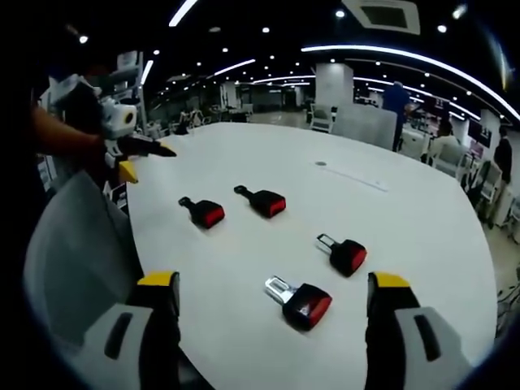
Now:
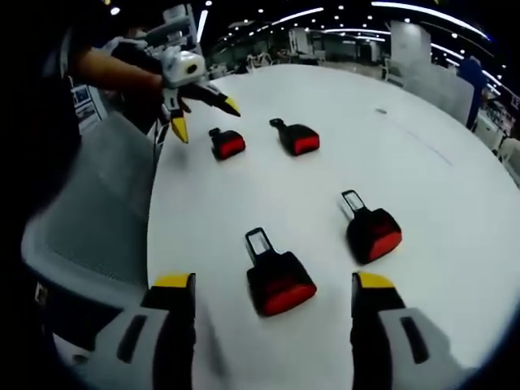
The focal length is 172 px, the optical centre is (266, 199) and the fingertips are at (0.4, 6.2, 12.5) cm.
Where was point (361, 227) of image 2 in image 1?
[339, 254]
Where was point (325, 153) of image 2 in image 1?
[291, 210]
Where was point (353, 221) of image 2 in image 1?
[332, 253]
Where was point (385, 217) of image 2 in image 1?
[352, 243]
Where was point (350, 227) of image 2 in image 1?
[331, 257]
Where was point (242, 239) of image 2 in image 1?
[261, 287]
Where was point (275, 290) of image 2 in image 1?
[310, 307]
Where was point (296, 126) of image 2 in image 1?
[262, 192]
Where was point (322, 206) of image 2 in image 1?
[305, 250]
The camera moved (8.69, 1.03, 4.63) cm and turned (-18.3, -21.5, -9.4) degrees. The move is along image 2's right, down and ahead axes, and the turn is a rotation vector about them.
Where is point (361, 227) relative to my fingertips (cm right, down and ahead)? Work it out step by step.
In image 1: (339, 254)
Lens distortion: noticeable, but triangulation still works here
Corrected for the turn = (339, 254) rotated by (18.3, 21.5, 9.4) degrees = (417, 223)
Disparity in x = 417 - 361 = 56 px
Pixels from centre = 417 - 266 = 151 px
Depth = (focal length * move right - pixels from centre * move ahead) / disparity = (172 * 8.69 - 151 * 4.63) / 56 = (1494.68 - 699.13) / 56 = 795.55 / 56 = 14.2 cm
Right of the camera ~ 8.9 cm
Down from the camera ~ 2.6 cm
Offset = (right, down, depth) - fingertips = (8.9, 2.6, 14.2) - (0.4, 6.2, 12.5) = (8.5, -3.6, 1.7) cm
Is that point where the fingertips would close? no
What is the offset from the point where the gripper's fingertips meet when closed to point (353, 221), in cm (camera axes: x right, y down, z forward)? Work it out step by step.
In image 1: (332, 253)
Lens distortion: small
Corrected for the turn = (332, 253) rotated by (18.3, 21.5, 9.4) degrees = (407, 219)
Disparity in x = 407 - 353 = 54 px
Pixels from centre = 407 - 266 = 141 px
Depth = (focal length * move right - pixels from centre * move ahead) / disparity = (172 * 8.69 - 141 * 4.63) / 54 = (1494.68 - 652.83) / 54 = 841.85 / 54 = 15.6 cm
Right of the camera ~ 8.8 cm
Down from the camera ~ 2.2 cm
Offset = (right, down, depth) - fingertips = (8.8, 2.2, 15.6) - (0.4, 6.2, 12.5) = (8.4, -4.0, 3.1) cm
Is that point where the fingertips would close? no
